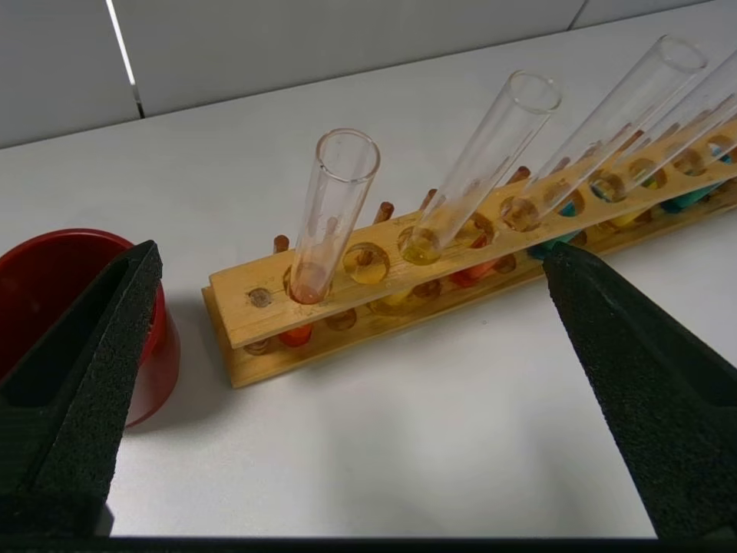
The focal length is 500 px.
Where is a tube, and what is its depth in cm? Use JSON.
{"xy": [530, 97], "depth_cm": 15.5}
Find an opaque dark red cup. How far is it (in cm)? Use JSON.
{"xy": [28, 286], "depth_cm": 23.3}
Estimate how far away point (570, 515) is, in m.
0.275
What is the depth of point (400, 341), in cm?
31.3
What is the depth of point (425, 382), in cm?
30.3
